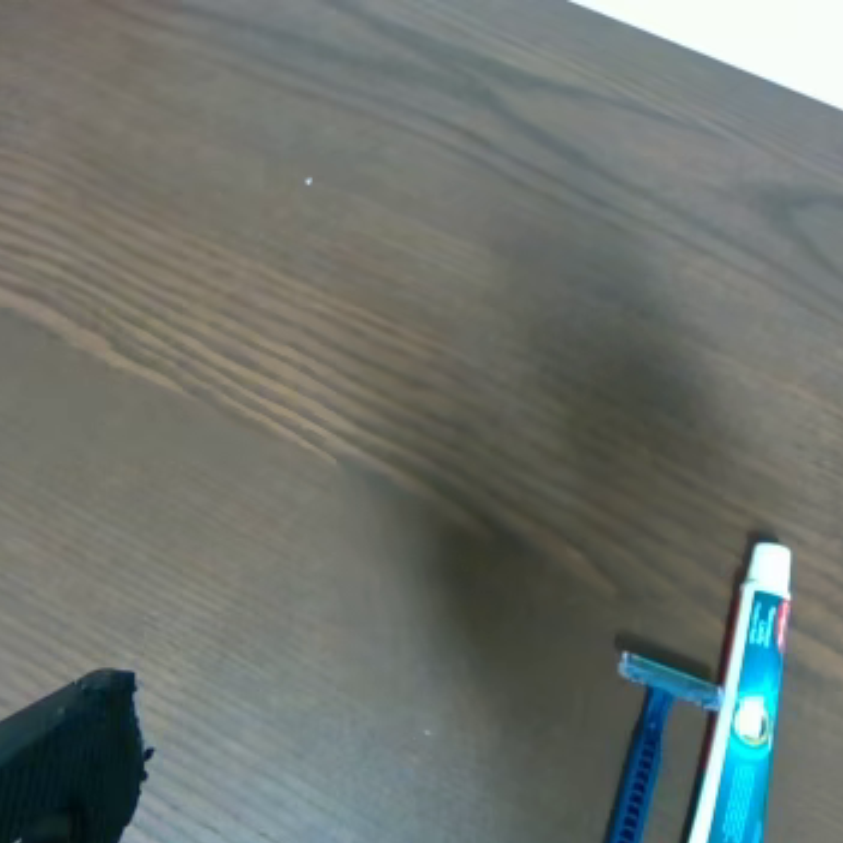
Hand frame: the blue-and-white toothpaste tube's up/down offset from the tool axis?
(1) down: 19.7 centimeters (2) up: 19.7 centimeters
1
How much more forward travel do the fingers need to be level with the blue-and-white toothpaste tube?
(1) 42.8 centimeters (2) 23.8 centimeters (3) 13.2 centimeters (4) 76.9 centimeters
3
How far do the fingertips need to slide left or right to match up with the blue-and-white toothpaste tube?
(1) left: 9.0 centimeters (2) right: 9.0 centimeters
2
